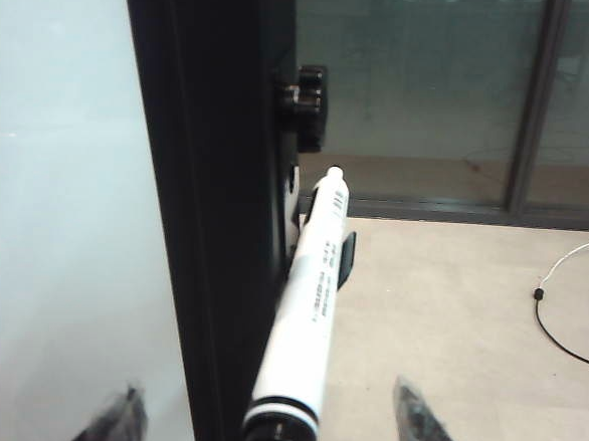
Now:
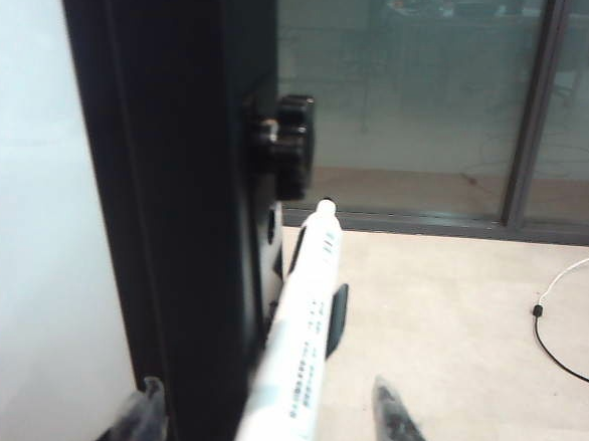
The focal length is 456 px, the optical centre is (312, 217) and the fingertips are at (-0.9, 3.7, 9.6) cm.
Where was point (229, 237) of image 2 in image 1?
[261, 182]
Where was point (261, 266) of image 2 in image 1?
[285, 213]
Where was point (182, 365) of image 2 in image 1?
[221, 296]
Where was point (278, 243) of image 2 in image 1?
[297, 197]
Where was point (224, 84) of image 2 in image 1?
[260, 54]
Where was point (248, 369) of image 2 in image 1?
[274, 299]
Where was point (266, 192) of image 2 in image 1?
[290, 147]
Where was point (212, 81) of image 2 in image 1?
[250, 51]
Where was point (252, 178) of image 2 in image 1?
[278, 134]
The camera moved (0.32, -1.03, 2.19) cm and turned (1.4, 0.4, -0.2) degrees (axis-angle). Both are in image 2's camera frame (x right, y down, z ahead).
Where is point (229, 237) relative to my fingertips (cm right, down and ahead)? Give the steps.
In image 1: (261, 182)
Lens distortion: small
Corrected for the turn = (261, 182) rotated by (-1.4, -0.4, 0.2) degrees = (258, 193)
Disparity in y = 193 - 237 = -44 px
Pixels from centre = 193 - 217 = -24 px
Depth = (focal length * move down - pixels from centre * move ahead) / disparity = (456 * (-1.03) - (-24) * 2.19) / (-44) = (-469.68 - (-52.56)) / (-44) = -417.12 / (-44) = 9.5 cm
Right of the camera = (x - centre x) * depth / focal length = (229 - 312) * 9.5 / 456 = -1.7 cm
Down from the camera = (y - centre y) * depth / focal length = (237 - 217) * 9.5 / 456 = 0.4 cm
Offset = (right, down, depth) - fingertips = (-1.7, 0.4, 9.5) - (-0.9, 3.7, 9.6) = (-0.8, -3.3, -0.1) cm
If I closed now, would that point be between the fingertips? no
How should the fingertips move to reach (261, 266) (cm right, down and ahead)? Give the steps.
In image 1: (285, 213)
Lens distortion: small
Corrected for the turn = (285, 213) rotated by (-1.4, -0.4, 0.2) degrees = (282, 224)
Disparity in y = 224 - 266 = -42 px
Pixels from centre = 224 - 217 = 7 px
Depth = (focal length * move down - pixels from centre * move ahead) / disparity = (456 * (-1.03) - 7 * 2.19) / (-42) = (-469.68 - 15.33) / (-42) = -485.01 / (-42) = 11.5 cm
Right of the camera = (x - centre x) * depth / focal length = (261 - 312) * 11.5 / 456 = -1.3 cm
Down from the camera = (y - centre y) * depth / focal length = (266 - 217) * 11.5 / 456 = 1.2 cm
Offset = (right, down, depth) - fingertips = (-1.3, 1.2, 11.5) - (-0.9, 3.7, 9.6) = (-0.4, -2.5, 1.9) cm
If I closed now, would that point be between the fingertips? no
